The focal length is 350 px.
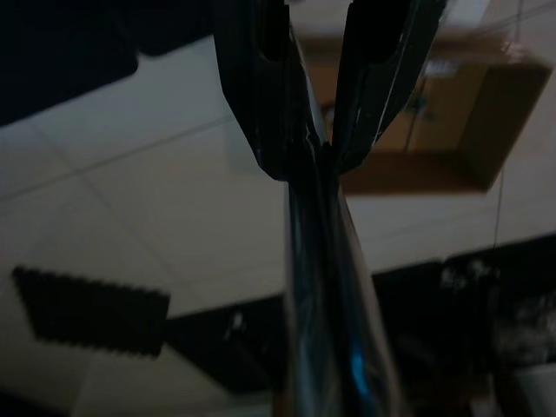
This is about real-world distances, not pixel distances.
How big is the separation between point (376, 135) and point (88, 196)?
3.134 feet

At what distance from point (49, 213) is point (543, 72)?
1.129 meters

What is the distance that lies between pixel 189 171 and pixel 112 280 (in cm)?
53.4

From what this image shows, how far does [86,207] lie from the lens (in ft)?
2.977

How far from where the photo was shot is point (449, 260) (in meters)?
1.109

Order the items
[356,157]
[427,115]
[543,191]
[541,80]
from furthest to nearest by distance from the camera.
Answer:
[543,191] → [427,115] → [541,80] → [356,157]

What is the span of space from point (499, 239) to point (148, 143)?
1035mm

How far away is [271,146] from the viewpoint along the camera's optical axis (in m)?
0.084

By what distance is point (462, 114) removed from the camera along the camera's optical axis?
750 millimetres

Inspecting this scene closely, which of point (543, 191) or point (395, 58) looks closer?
point (395, 58)

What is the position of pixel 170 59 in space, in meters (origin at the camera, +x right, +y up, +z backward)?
(-0.212, 0.303, -0.671)

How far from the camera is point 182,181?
86.3 centimetres

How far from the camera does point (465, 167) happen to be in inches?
30.10

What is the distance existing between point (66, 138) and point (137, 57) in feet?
0.924

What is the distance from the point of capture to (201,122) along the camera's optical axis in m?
0.766

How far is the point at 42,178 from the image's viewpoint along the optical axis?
85.1cm

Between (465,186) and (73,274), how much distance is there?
1.144 m

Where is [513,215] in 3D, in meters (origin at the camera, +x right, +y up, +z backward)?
(0.670, -0.007, -0.971)

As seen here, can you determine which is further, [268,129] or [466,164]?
[466,164]

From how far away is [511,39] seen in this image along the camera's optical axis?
66.1 cm

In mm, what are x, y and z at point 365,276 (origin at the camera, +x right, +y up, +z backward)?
(20, -14, -78)

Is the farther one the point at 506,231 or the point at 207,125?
the point at 506,231

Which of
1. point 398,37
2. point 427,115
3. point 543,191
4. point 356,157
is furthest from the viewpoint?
point 543,191
